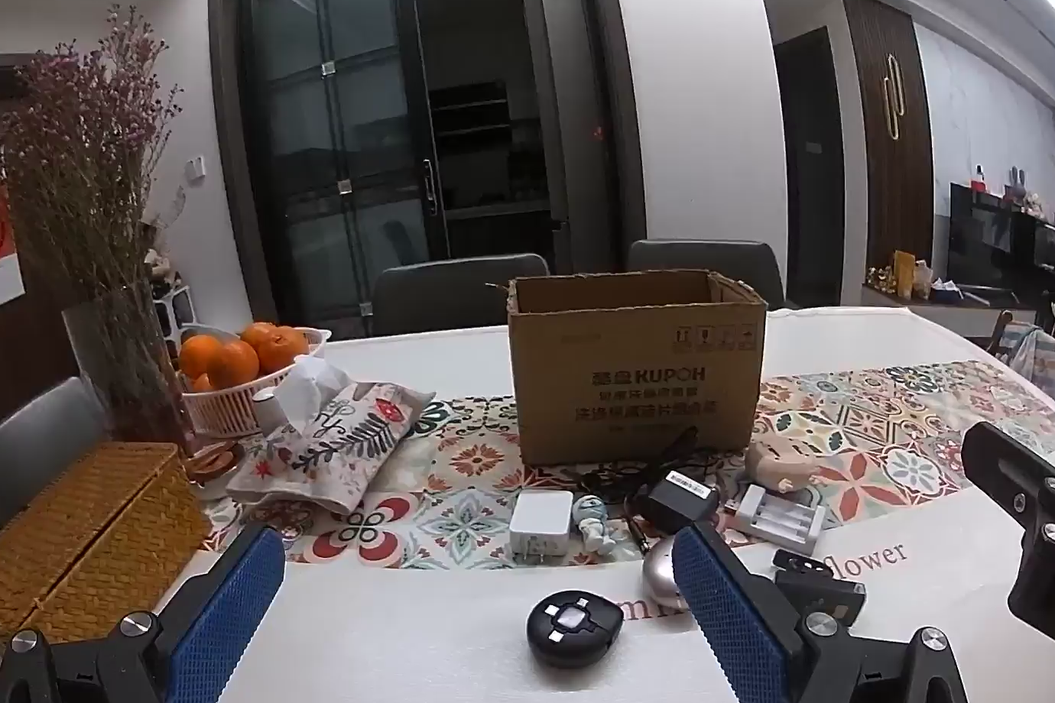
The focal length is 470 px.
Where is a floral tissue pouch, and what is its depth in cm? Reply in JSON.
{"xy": [331, 446], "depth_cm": 40.9}
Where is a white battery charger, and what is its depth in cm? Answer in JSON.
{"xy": [778, 515], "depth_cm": 31.5}
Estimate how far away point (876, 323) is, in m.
0.664
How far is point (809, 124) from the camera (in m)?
2.328
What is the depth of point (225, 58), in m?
1.323
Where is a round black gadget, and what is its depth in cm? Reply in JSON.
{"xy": [573, 626], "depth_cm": 24.6}
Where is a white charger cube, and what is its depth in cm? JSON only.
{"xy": [541, 523], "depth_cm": 34.0}
